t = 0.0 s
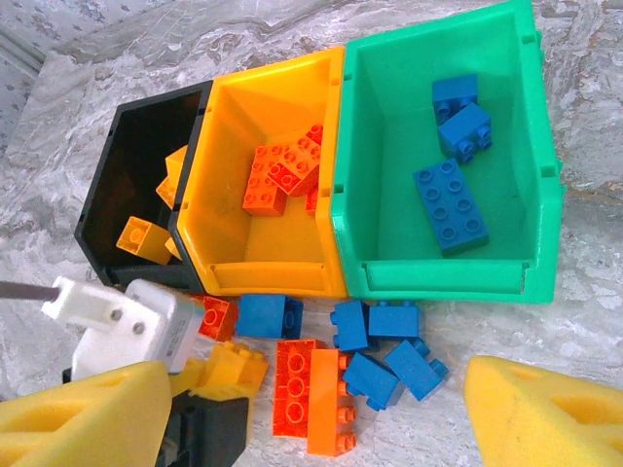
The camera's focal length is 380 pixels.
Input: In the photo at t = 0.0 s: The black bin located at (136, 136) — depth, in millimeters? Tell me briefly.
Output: Roughly 386 millimetres from the viewpoint.
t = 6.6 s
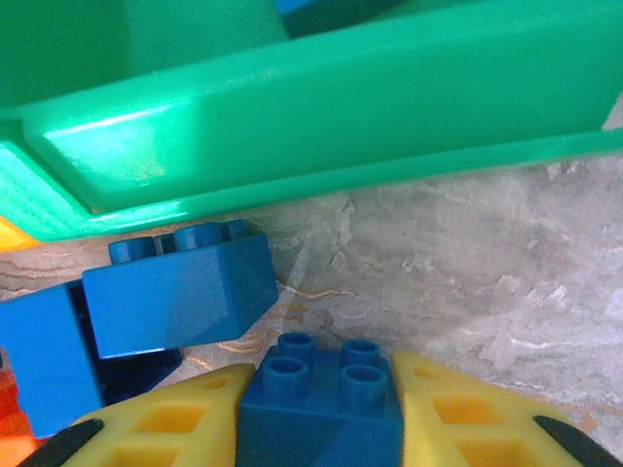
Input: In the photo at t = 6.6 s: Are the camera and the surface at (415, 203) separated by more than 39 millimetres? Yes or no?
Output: Yes.
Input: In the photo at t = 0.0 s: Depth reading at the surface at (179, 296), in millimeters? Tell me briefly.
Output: Around 200 millimetres.
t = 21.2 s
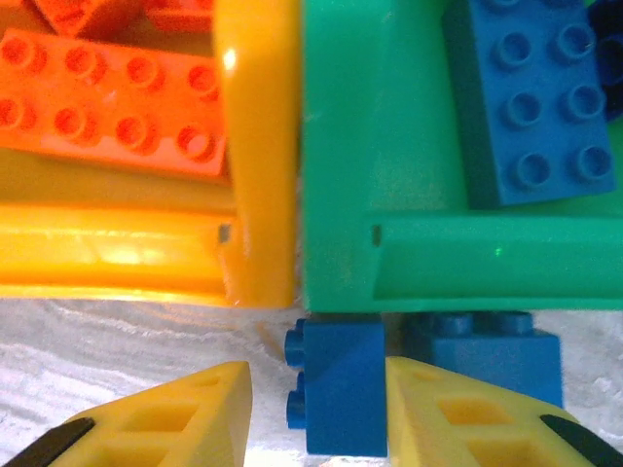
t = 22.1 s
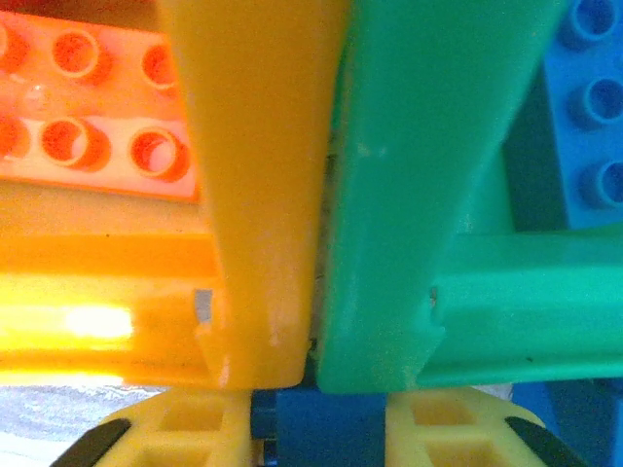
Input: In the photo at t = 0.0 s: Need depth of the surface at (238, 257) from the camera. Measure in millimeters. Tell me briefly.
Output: Estimated at 330 millimetres.
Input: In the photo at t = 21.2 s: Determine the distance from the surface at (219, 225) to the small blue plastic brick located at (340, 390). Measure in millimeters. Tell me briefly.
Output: Roughly 47 millimetres in a straight line.
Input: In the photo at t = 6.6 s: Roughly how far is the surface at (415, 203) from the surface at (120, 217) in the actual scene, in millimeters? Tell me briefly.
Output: Close to 67 millimetres.
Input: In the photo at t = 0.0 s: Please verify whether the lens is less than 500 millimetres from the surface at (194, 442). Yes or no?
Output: Yes.
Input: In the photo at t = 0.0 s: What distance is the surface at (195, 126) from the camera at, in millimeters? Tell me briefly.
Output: Looks like 316 millimetres.
